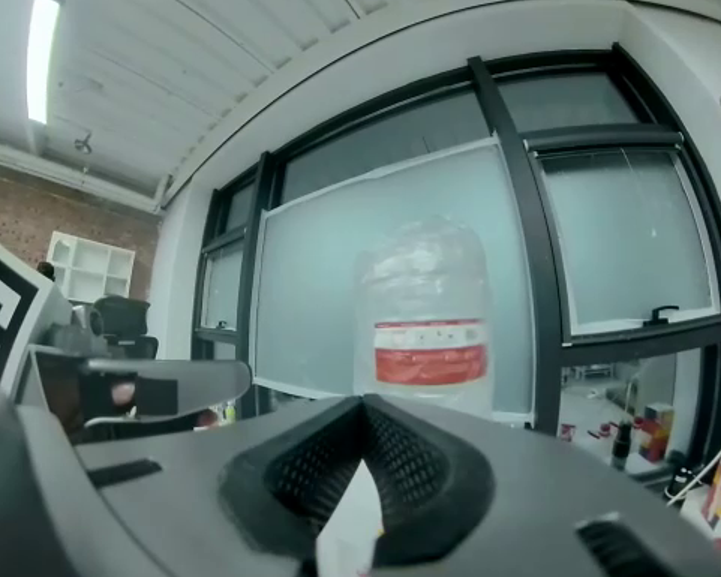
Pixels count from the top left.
[request] Now determine: the surface at (417, 248) or the surface at (239, 328), which is farther from the camera?
[reply] The farther one is the surface at (239, 328).
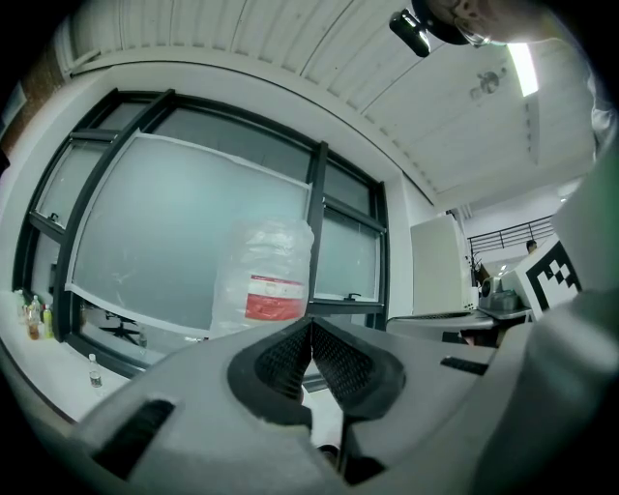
[request] Now determine: the surface at (211, 152) or the surface at (182, 291), which is farther from the camera?
[reply] The farther one is the surface at (211, 152).
